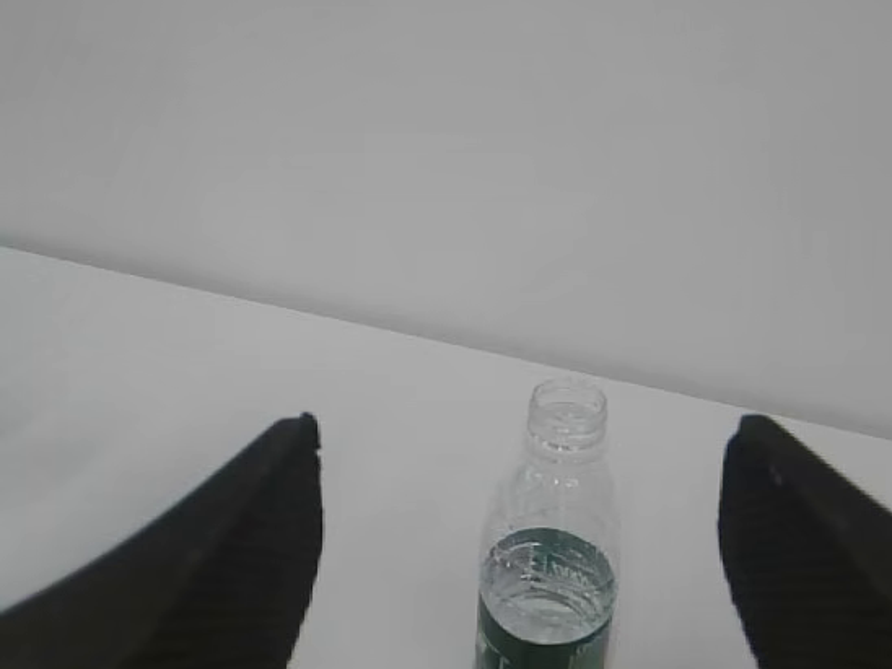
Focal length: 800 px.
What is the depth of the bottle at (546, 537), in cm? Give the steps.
Actual size ≈ 5.5 cm
Edge pixels: (484, 535), (617, 541)
Size in the image = √((617 - 484)² + (541 - 535)²) = 133 px
Distance = focal length · actual size / size in the image = 800 · 5.5 / 133 = 33.1 cm
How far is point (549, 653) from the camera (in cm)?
31.5
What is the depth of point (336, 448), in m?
0.537
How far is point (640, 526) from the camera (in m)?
0.485
